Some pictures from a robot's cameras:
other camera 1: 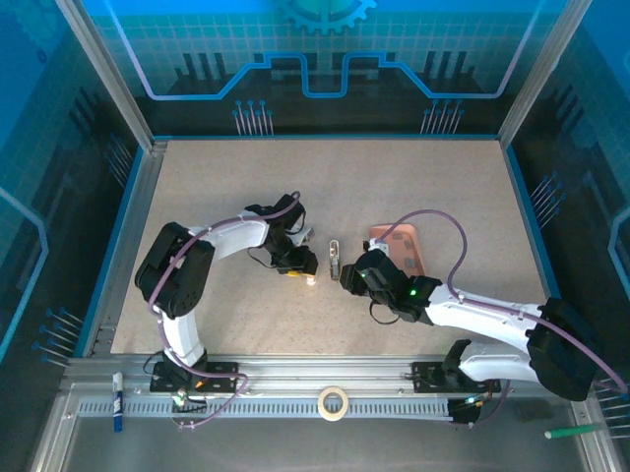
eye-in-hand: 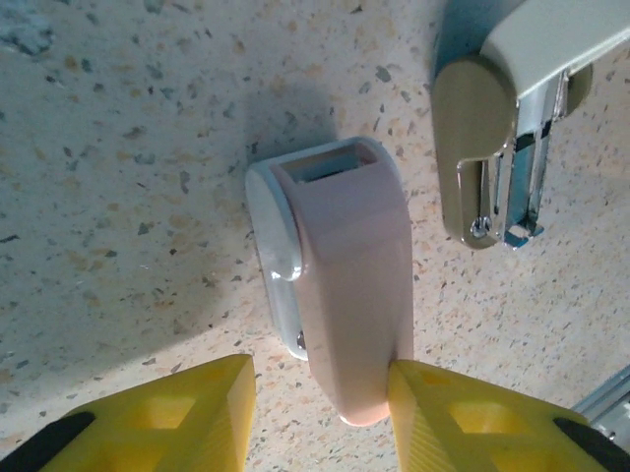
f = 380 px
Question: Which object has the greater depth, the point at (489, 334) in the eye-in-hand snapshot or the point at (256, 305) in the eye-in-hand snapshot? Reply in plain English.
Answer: the point at (489, 334) in the eye-in-hand snapshot

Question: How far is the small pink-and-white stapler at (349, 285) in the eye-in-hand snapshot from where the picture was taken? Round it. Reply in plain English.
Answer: 7 centimetres, roughly.

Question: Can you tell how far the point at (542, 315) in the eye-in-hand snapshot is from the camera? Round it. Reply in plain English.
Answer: Estimated at 19 centimetres.

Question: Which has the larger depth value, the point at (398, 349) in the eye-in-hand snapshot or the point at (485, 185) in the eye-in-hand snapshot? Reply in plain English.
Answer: That's the point at (485, 185) in the eye-in-hand snapshot.

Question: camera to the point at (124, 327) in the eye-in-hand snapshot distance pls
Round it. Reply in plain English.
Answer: The depth is 9 centimetres.

